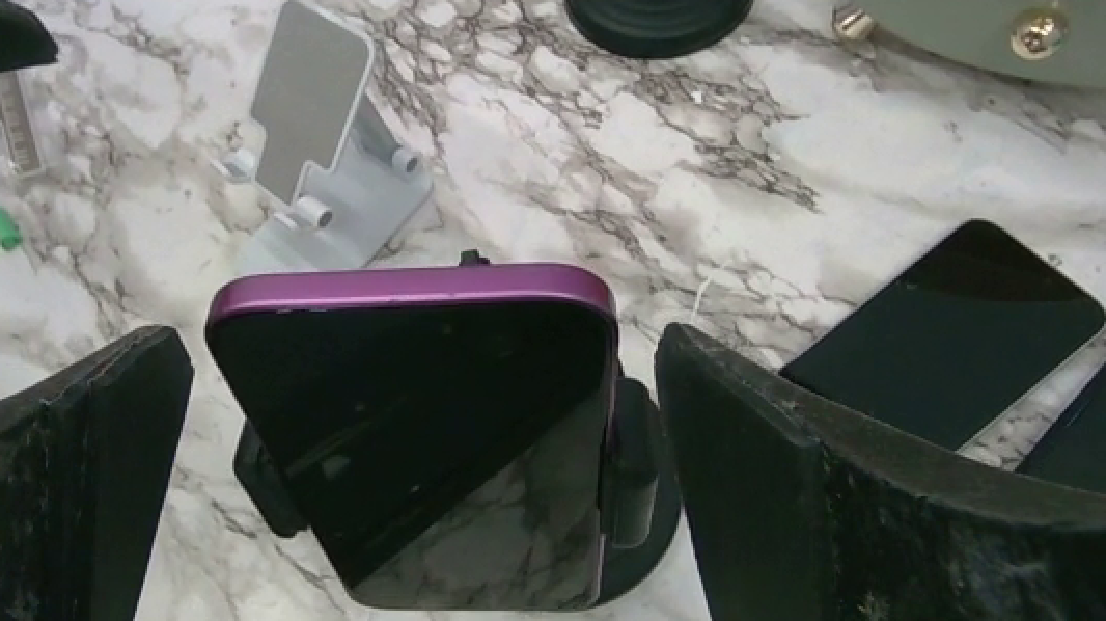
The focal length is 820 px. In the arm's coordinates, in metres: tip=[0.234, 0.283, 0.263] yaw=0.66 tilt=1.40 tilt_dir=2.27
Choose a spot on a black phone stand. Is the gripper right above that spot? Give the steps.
Black phone stand: pixel (638, 478)
Going straight down, the gripper lands at: (416, 347)
Offset right in the picture ≈ 0.038 m
Offset up in the picture ≈ -0.018 m
Picture right, in the arm's axes = (cos(yaw), sin(yaw)) = (cos(0.66), sin(0.66)) = (0.790, 0.613)
Picture up, in the arm's axes = (-sin(yaw), cos(yaw)) = (-0.613, 0.790)
Move = offset right × picture right + offset up × picture up = 0.038 × (0.790, 0.613) + (-0.018) × (-0.613, 0.790) = (0.041, 0.009) m
New position = tip + move = (0.234, 0.283) + (0.041, 0.009) = (0.275, 0.292) m
Distance to move = √(0.041² + 0.009²) = 0.042 m
Lined up (within 0.02 m)? 0.042 ≥ 0.02, so no
